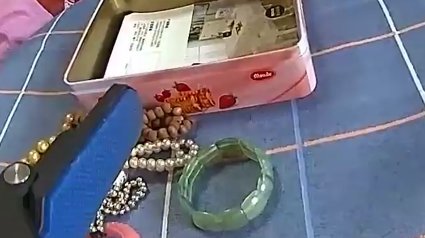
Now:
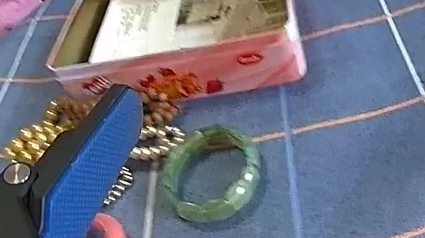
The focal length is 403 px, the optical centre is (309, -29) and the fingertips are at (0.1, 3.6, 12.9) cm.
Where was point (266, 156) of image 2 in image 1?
[278, 168]
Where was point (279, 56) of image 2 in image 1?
[291, 72]
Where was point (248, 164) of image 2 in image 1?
[261, 175]
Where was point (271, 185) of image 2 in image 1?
[283, 195]
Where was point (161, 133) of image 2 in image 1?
[175, 145]
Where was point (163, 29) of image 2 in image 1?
[175, 45]
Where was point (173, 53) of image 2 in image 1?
[187, 68]
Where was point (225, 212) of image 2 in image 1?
[239, 222]
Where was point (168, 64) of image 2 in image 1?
[182, 79]
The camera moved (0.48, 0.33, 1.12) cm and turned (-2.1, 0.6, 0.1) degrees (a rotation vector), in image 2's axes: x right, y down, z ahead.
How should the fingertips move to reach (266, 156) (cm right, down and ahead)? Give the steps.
Match in image 1: (278, 168)
Lens distortion: too large to triangulate
Estimated depth ≈ 22.8 cm
Right of the camera ≈ -2.7 cm
Down from the camera ≈ 11.4 cm
From the fingertips = (right, down, depth) - fingertips = (-2.7, 11.4, 22.8) - (0.1, 3.6, 12.9) = (-2.8, 7.8, 9.9) cm
Is that point where the fingertips would close? no
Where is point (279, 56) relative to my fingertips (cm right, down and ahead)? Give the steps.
Match in image 1: (291, 72)
Lens distortion: small
Without the rotation = (291, 72) rotated by (2.1, -0.6, -0.1) degrees = (287, 57)
Shift in x = 287 - 279 = 8 px, too small to triangulate
Estimated depth ≈ 26.3 cm
Right of the camera ≈ -2.0 cm
Down from the camera ≈ 5.7 cm
From the fingertips = (right, down, depth) - fingertips = (-2.0, 5.7, 26.3) - (0.1, 3.6, 12.9) = (-2.1, 2.1, 13.4) cm
Is that point where the fingertips would close? no
